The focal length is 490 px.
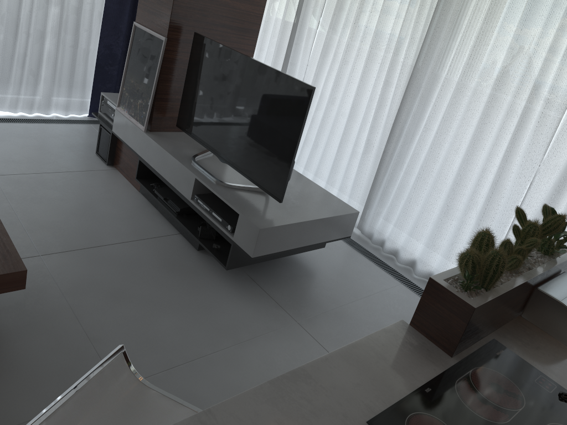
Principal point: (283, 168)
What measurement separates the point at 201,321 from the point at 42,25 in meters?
3.25

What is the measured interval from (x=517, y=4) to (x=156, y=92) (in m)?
2.49

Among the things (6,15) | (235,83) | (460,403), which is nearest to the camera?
(460,403)

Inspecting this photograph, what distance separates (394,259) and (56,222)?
2.47 meters

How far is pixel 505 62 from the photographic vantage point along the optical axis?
3.12 meters

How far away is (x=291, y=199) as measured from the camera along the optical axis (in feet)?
10.3

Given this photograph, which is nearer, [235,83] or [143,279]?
[143,279]

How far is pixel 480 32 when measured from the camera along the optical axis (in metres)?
3.24

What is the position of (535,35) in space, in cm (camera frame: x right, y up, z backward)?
(158, 84, -307)

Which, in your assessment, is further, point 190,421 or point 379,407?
point 379,407

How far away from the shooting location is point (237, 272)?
313cm

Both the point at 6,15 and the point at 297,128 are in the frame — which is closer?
the point at 297,128

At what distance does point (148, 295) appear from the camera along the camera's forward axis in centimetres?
269

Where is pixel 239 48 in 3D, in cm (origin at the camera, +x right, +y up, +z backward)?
(-34, 94, -383)

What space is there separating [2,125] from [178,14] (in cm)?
208

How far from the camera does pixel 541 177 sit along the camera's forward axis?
3.04m

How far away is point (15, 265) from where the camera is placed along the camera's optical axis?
2.11 meters

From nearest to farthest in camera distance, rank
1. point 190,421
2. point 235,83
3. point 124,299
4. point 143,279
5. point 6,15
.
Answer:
point 190,421 < point 124,299 < point 143,279 < point 235,83 < point 6,15

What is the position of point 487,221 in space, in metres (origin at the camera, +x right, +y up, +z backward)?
(1.38, -0.36, -3.30)

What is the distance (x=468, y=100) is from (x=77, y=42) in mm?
3537

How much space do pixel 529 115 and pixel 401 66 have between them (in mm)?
1041

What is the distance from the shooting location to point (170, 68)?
11.5 ft

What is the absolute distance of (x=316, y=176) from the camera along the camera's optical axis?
4.45 metres
